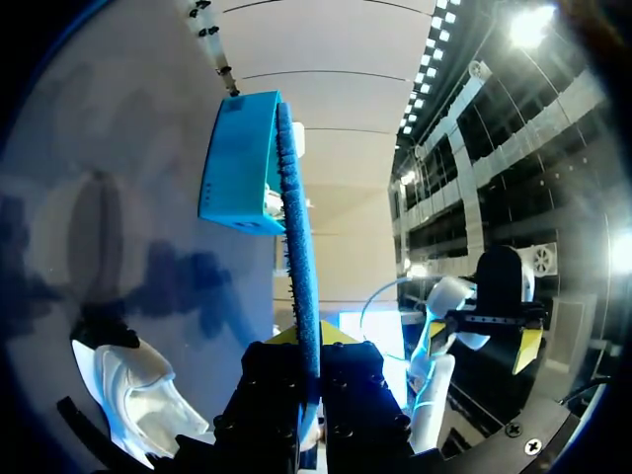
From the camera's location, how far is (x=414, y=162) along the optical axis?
576.2cm

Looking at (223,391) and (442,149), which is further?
(442,149)

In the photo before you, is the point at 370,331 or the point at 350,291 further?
the point at 350,291

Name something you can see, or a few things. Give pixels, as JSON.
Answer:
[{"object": "insole", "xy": [299, 257]}]

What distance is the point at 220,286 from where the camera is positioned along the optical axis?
1.536 feet

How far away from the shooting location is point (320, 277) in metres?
2.425

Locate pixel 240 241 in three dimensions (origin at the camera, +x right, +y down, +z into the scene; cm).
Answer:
(-21.9, -0.1, 59.7)

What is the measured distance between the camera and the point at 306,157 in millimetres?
2561

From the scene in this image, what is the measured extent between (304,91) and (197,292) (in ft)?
6.886

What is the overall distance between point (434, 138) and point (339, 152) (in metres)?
4.084

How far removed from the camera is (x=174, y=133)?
0.838ft

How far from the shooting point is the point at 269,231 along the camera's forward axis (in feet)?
1.972

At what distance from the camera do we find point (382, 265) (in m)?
2.421

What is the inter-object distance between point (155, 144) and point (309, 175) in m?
2.679

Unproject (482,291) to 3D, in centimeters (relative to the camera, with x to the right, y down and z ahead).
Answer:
(20.4, 6.1, 18.8)

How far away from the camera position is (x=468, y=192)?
3.636 meters

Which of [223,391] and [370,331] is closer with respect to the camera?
[223,391]

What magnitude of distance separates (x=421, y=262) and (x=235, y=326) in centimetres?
589.9
